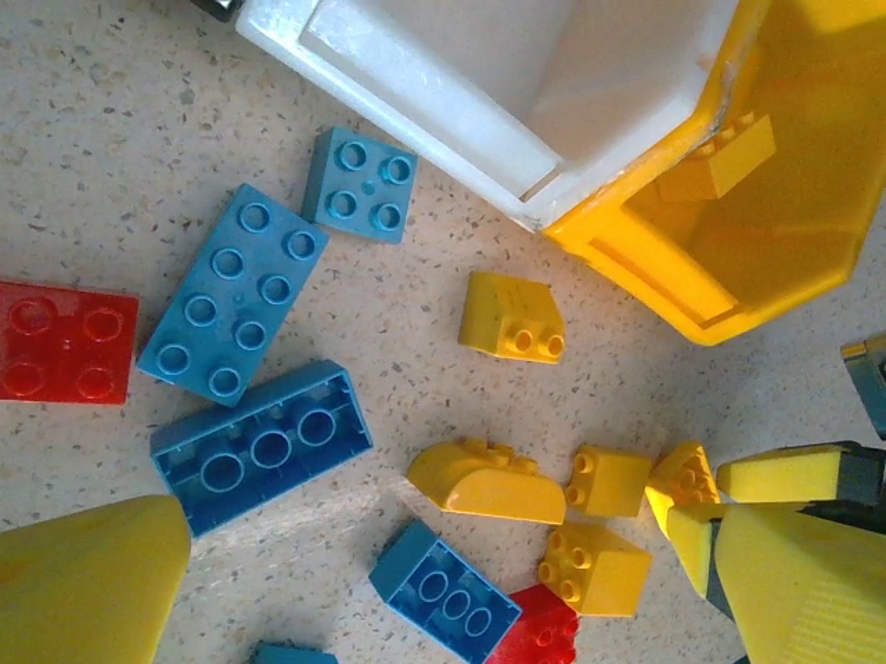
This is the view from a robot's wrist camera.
<question>What's the curved yellow brick at (x=485, y=484)'s width? I need it in millimeters. No need to be exact.</question>
<answer>28</answer>
<question>I'm curious how long the curved yellow brick at (x=485, y=484) is. I need it in millimeters. No need to be exact.</question>
<answer>65</answer>
<question>What's the distance to the red brick at (x=62, y=345) from the camera position? I need it in millimeters. No need to be exact.</question>
<answer>145</answer>
<question>distance camera the curved yellow brick at (x=485, y=484)
I need it in millimeters. No need to be exact.</question>
<answer>206</answer>
